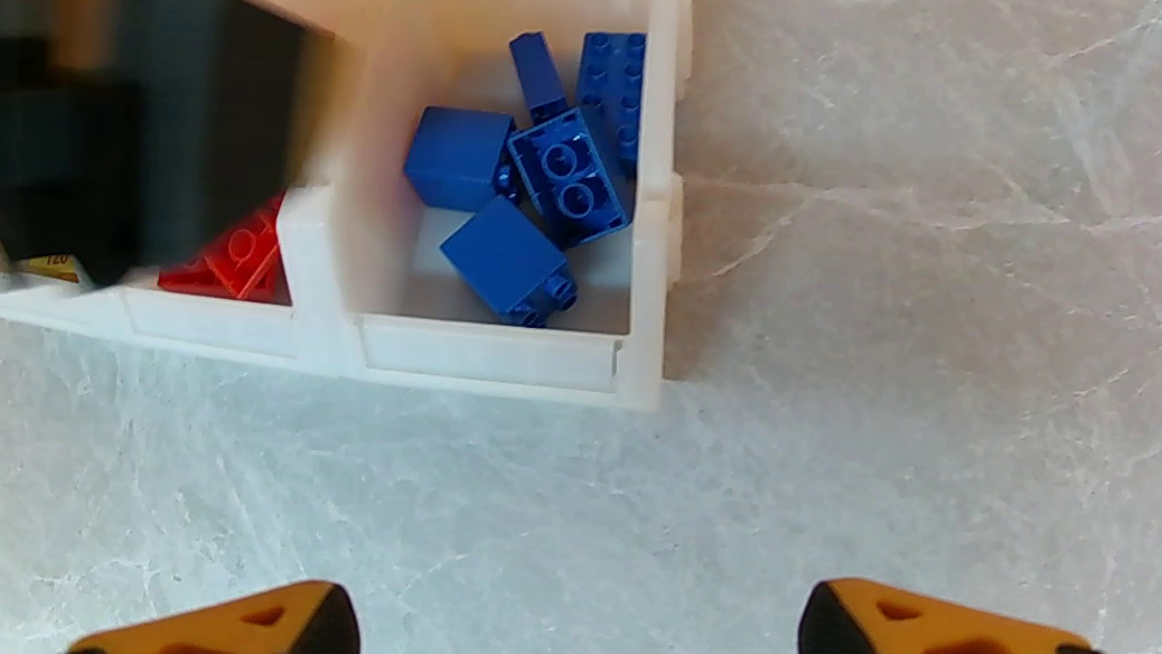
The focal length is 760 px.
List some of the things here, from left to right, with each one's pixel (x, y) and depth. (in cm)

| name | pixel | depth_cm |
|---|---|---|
| blue toy brick | [460, 159] | 29.5 |
| blue toy brick | [505, 259] | 27.3 |
| blue toy brick | [542, 87] | 30.3 |
| blue toy brick | [568, 166] | 29.3 |
| blue toy brick | [610, 74] | 31.7 |

